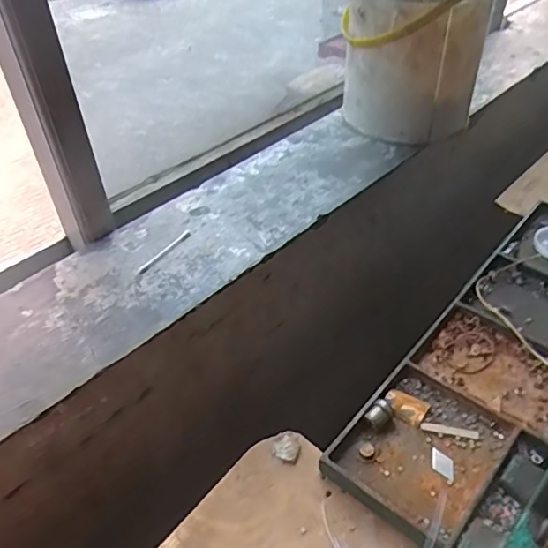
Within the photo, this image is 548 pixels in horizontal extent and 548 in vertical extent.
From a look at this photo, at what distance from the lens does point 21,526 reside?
49.7 centimetres

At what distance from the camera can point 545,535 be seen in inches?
8.19

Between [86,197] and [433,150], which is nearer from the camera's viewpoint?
[86,197]

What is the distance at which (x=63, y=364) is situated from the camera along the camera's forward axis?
1.558 ft

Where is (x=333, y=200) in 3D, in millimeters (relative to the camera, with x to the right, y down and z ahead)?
(69, -85, 632)

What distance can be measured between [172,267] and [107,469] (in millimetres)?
212

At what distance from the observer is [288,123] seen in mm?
805

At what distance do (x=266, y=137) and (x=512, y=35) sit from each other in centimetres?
53.2

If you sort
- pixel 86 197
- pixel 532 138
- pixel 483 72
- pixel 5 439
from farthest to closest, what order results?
pixel 532 138 > pixel 483 72 > pixel 86 197 > pixel 5 439

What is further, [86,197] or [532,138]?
[532,138]

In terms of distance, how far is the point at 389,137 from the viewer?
0.714 m

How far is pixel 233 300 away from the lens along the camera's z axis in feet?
1.841

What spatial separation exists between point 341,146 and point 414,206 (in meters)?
0.147

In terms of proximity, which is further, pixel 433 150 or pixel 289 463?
pixel 433 150

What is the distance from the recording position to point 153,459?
0.603 m

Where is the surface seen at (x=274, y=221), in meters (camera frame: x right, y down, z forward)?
(0.000, -0.058, 0.610)

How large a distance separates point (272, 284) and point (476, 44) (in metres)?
0.380

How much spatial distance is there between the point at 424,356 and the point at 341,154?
289 millimetres

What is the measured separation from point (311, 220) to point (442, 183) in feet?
1.008

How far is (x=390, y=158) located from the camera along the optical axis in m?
0.693

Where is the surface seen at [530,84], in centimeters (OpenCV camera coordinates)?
(41.7, -30.8, 87.0)

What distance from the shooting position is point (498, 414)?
0.504 m

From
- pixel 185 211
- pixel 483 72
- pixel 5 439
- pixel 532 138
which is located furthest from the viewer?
pixel 532 138
